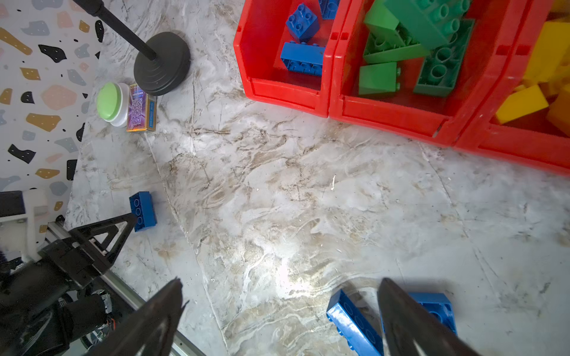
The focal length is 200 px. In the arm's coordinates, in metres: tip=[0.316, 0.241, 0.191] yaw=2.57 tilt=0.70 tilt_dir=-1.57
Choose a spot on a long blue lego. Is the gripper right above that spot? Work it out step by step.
Long blue lego: pixel (301, 57)
Spot straight below the gripper: (335, 233)
Offset right in the image ≈ -0.027 m
Offset up in the image ≈ 0.203 m
Image right, in the arm's axes = (cos(yaw), sin(yaw)) = (cos(2.57), sin(2.57)) = (-0.841, 0.541)
Image up, in the arm's axes = (-sin(yaw), cos(yaw)) = (-0.541, -0.841)
Move = offset right * image right + offset up * image up = -0.027 * (-0.841, 0.541) + 0.203 * (-0.541, -0.841) = (-0.087, -0.185) m
Target = tip + move = (0.316, 0.241) + (-0.087, -0.185) = (0.229, 0.056) m
Length of the move = sqrt((-0.087)^2 + (-0.185)^2) = 0.204 m
Lined up (within 0.02 m)? 0.204 >= 0.02, so no
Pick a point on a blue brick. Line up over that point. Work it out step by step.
Blue brick: pixel (301, 21)
Spot straight below the gripper: (335, 233)
Offset right in the image ≈ -0.028 m
Offset up in the image ≈ 0.254 m
Image right, in the arm's axes = (cos(yaw), sin(yaw)) = (cos(2.57), sin(2.57)) = (-0.841, 0.541)
Image up, in the arm's axes = (-sin(yaw), cos(yaw)) = (-0.541, -0.841)
Move = offset right * image right + offset up * image up = -0.028 * (-0.841, 0.541) + 0.254 * (-0.541, -0.841) = (-0.114, -0.229) m
Target = tip + move = (0.316, 0.241) + (-0.114, -0.229) = (0.202, 0.012) m
Length of the move = sqrt((-0.114)^2 + (-0.229)^2) = 0.256 m
Lined up to begin with (within 0.02 m)? 0.256 >= 0.02, so no
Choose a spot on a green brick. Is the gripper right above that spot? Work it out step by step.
Green brick: pixel (377, 79)
Spot straight below the gripper: (335, 233)
Offset right in the image ≈ 0.055 m
Offset up in the image ≈ 0.165 m
Image right, in the arm's axes = (cos(yaw), sin(yaw)) = (cos(2.57), sin(2.57)) = (-0.841, 0.541)
Image up, in the arm's axes = (-sin(yaw), cos(yaw)) = (-0.541, -0.841)
Move = offset right * image right + offset up * image up = 0.055 * (-0.841, 0.541) + 0.165 * (-0.541, -0.841) = (-0.136, -0.109) m
Target = tip + move = (0.316, 0.241) + (-0.136, -0.109) = (0.180, 0.132) m
Length of the move = sqrt((-0.136)^2 + (-0.109)^2) = 0.174 m
Lined up (within 0.02 m)? 0.174 >= 0.02, so no
